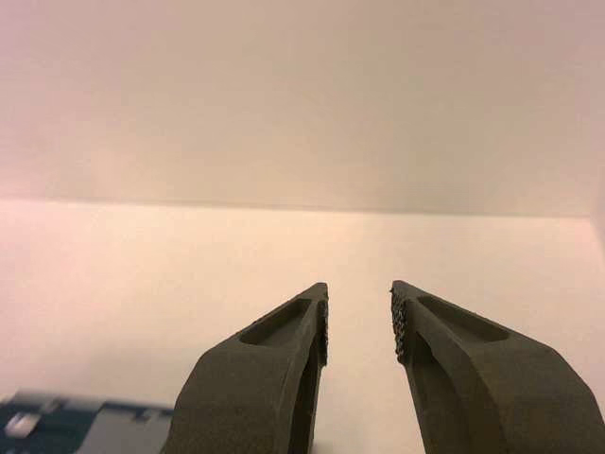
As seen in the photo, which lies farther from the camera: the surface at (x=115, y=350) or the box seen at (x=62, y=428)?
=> The surface at (x=115, y=350).
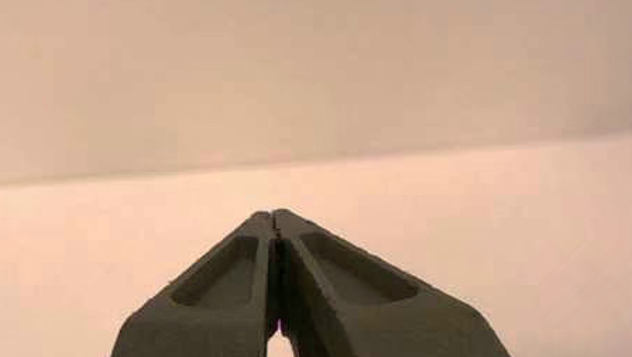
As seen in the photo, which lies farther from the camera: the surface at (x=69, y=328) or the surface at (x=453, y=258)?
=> The surface at (x=453, y=258).
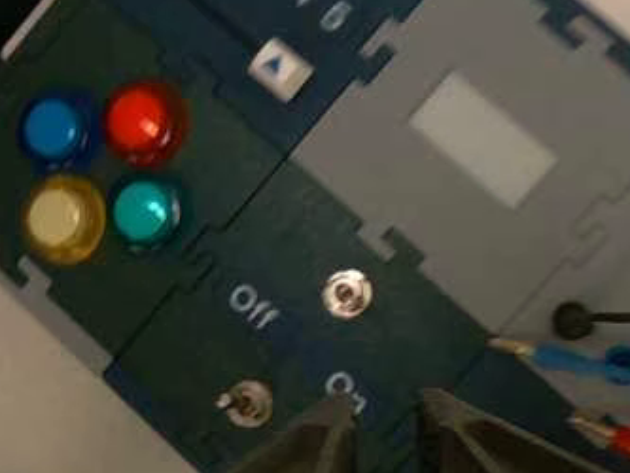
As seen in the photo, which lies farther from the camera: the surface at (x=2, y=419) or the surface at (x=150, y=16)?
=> The surface at (x=2, y=419).
